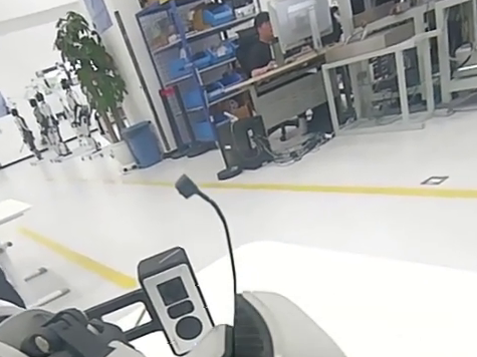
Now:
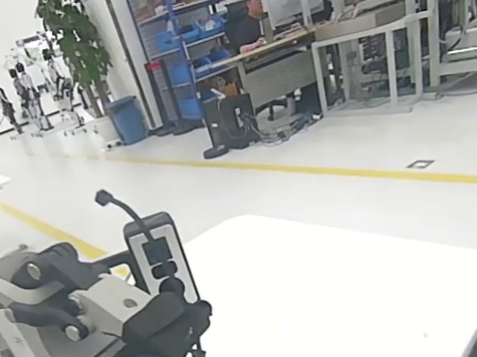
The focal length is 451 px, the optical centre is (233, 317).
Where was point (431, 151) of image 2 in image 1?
[445, 168]
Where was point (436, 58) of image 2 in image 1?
[447, 75]
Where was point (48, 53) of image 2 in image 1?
[66, 83]
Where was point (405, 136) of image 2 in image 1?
[418, 153]
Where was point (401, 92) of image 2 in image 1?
[412, 109]
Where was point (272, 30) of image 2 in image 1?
[283, 54]
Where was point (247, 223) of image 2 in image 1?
[262, 249]
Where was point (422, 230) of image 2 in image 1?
[438, 246]
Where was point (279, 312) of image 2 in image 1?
hidden
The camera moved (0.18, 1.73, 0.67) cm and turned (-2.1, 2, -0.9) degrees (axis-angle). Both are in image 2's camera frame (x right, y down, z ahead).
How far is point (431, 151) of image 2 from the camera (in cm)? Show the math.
Match in image 1: (445, 168)
Lens distortion: small
Corrected for the turn = (445, 168) rotated by (2.1, -2, 0.9) degrees = (431, 155)
Parallax in y = 155 - 151 = 4 px, too small to triangulate
Depth by eye ≈ 278.7 cm
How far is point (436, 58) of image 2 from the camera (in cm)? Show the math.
Match in image 1: (447, 75)
Lens distortion: small
Corrected for the turn = (447, 75) rotated by (2.1, -2, 0.9) degrees = (436, 61)
Parallax in y = 61 - 58 = 3 px, too small to triangulate
Depth by eye ≈ 368.6 cm
